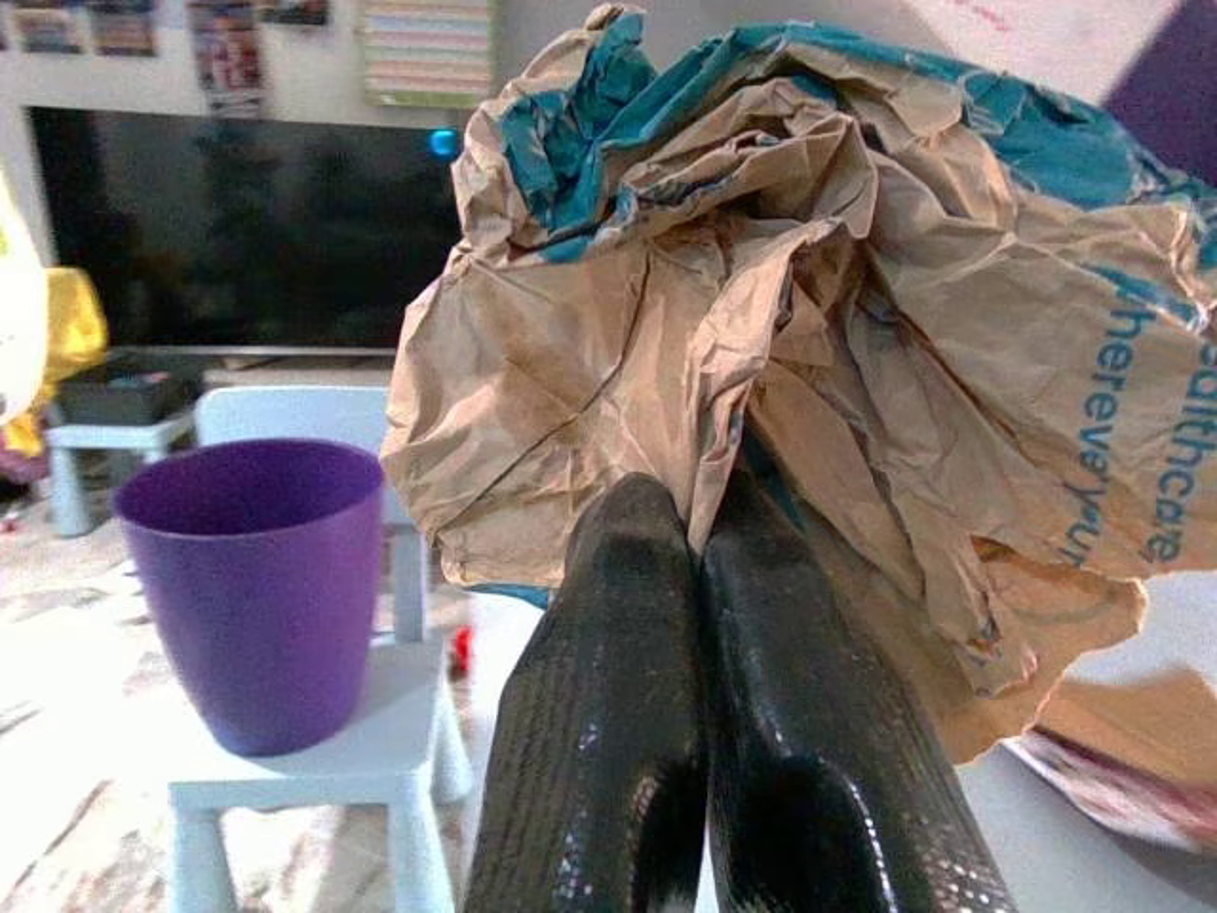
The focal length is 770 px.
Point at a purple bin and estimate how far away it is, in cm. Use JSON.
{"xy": [289, 531], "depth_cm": 80.9}
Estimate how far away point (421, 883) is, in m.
0.899
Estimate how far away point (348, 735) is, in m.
0.884
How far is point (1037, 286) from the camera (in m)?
0.089
